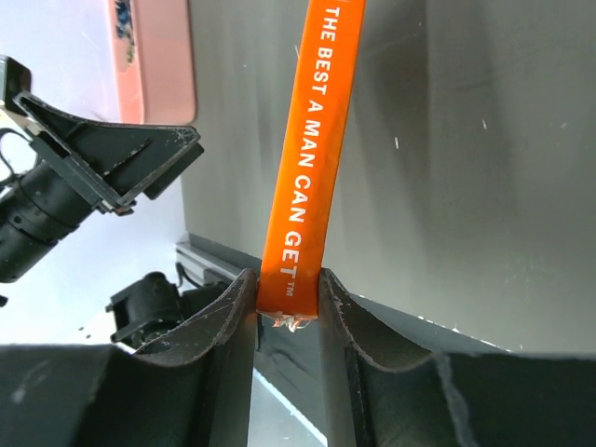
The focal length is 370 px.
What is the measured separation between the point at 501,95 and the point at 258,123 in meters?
0.272

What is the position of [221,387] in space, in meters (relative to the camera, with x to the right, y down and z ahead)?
(-0.013, 0.028, 0.063)

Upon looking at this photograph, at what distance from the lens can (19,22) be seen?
24.31 inches

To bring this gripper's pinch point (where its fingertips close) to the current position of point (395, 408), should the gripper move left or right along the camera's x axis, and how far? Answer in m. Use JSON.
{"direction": "right", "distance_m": 0.016}

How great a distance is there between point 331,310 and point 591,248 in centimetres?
13.4

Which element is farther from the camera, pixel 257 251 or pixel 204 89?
pixel 204 89

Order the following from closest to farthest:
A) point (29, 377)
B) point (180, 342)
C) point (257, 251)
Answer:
1. point (29, 377)
2. point (180, 342)
3. point (257, 251)

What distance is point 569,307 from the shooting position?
0.554 ft

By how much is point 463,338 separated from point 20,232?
1.114 ft

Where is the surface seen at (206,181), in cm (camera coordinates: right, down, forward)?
(-14.5, -7.2, 57.9)

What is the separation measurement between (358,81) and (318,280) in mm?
186

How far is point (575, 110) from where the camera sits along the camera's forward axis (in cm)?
15.7

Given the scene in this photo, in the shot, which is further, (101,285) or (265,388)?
(101,285)

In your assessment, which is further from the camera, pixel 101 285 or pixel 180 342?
pixel 101 285

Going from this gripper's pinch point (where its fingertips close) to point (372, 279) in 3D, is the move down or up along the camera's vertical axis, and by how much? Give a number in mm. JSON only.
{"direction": "down", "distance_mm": 21}

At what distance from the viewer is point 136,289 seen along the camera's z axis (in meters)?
0.462

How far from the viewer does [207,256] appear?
0.633 m

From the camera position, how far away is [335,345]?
0.083 m

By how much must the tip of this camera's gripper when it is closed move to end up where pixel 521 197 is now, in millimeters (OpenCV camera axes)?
(115, -35, 32)

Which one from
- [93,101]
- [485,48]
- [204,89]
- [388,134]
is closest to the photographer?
[485,48]

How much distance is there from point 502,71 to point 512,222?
0.076m

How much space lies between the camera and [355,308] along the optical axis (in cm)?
10.0

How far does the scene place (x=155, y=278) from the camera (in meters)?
0.477

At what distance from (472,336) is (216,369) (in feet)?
0.649

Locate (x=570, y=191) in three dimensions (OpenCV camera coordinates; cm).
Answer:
(12.3, -1.6, 16.3)

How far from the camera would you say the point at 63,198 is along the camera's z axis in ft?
0.964

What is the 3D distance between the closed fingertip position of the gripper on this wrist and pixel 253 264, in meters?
0.328
